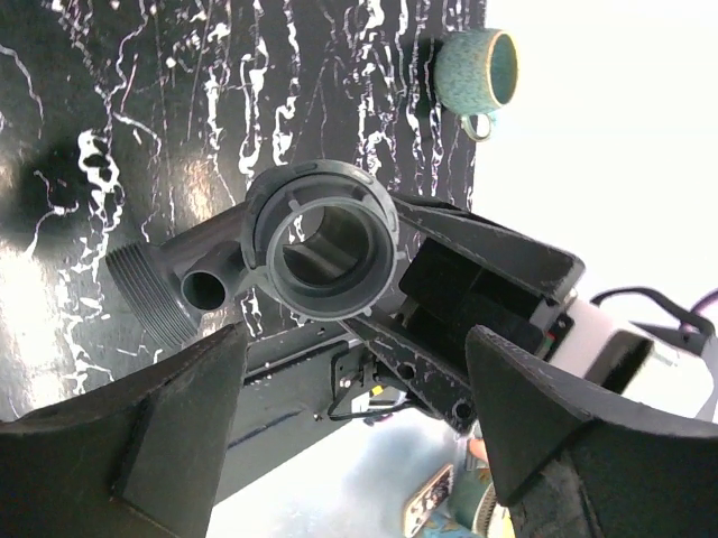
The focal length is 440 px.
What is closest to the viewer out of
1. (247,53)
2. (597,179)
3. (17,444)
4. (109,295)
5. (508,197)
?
(17,444)

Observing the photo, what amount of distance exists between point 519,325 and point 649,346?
0.187ft

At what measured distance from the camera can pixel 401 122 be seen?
562 mm

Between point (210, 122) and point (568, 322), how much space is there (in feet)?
1.046

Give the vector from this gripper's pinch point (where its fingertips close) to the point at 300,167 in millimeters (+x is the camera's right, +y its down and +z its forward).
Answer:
(-23, -63, 30)

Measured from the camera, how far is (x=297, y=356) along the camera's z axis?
509mm

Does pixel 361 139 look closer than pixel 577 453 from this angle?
No

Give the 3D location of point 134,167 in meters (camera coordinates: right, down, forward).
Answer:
(-0.174, -0.081, 0.333)

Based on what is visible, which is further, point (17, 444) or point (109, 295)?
point (109, 295)

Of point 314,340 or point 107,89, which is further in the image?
point 314,340

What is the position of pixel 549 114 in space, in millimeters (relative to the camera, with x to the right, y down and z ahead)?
(293, -246, 676)

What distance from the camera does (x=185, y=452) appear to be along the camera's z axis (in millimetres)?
97

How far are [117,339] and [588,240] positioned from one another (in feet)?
2.114

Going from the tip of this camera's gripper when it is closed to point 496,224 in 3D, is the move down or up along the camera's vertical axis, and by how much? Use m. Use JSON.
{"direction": "up", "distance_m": 0.043}

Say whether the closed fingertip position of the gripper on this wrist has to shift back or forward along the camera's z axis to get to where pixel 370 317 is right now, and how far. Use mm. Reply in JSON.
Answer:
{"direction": "forward", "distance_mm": 71}

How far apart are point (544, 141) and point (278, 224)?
0.646 meters

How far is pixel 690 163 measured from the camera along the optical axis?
1.881 ft

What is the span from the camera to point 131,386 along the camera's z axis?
8.8cm

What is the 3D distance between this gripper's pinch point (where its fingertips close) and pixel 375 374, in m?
0.466

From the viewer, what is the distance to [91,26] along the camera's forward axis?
0.296m

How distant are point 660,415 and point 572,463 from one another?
0.64 inches

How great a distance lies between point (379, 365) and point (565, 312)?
15.85 inches

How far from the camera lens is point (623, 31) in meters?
0.595

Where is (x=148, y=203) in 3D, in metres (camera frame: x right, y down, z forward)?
(-0.169, -0.056, 0.346)

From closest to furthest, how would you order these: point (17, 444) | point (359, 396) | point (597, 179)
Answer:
point (17, 444), point (359, 396), point (597, 179)

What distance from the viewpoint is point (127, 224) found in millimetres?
337

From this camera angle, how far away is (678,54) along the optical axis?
56.2 centimetres
